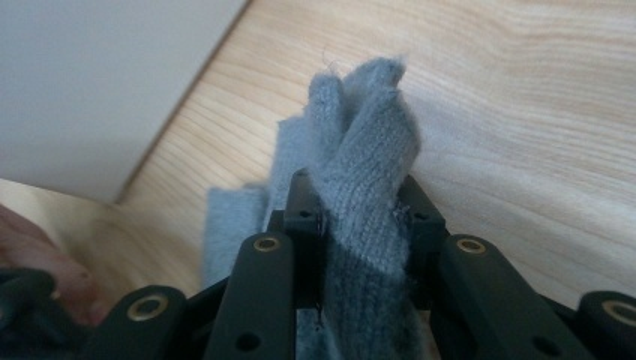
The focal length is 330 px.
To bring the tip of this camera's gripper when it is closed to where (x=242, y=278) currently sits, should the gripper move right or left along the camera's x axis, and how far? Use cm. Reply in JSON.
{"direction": "left", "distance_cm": 2.3}

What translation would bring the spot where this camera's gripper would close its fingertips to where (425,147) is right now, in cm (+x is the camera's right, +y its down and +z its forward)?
(3.3, -1.9, 1.3)

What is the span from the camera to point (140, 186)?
18.5 centimetres

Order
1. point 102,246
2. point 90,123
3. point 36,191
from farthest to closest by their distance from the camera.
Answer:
point 36,191, point 102,246, point 90,123

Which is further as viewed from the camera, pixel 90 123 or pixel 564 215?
pixel 90 123

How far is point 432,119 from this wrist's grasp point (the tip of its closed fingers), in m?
0.050

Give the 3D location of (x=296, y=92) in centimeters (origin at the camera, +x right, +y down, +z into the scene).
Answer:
(-1.0, -4.3, 16.0)

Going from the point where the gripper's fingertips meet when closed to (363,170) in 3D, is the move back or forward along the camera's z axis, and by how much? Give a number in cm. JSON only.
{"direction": "back", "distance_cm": 2.8}

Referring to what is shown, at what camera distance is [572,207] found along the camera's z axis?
10.0 centimetres

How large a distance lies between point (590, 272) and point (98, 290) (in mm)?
214

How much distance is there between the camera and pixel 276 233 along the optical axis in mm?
75

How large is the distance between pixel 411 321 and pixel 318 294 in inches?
0.92

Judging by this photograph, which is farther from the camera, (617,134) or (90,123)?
(90,123)

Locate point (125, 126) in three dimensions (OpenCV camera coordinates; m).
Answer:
(-0.103, -0.028, 0.174)

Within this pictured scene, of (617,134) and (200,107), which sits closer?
(617,134)

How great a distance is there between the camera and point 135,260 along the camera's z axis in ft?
0.556

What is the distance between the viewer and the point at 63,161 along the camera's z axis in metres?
0.160

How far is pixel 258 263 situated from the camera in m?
0.065

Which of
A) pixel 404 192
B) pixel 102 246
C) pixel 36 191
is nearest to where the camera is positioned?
pixel 404 192

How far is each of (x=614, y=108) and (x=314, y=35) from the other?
0.126 m

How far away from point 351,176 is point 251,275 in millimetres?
36

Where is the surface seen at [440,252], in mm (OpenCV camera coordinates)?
(29, 17, 76)

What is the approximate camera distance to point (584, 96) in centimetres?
10.8

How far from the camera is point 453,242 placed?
2.79 inches

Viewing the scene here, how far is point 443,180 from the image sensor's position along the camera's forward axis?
0.119 m

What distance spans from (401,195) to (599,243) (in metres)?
0.063
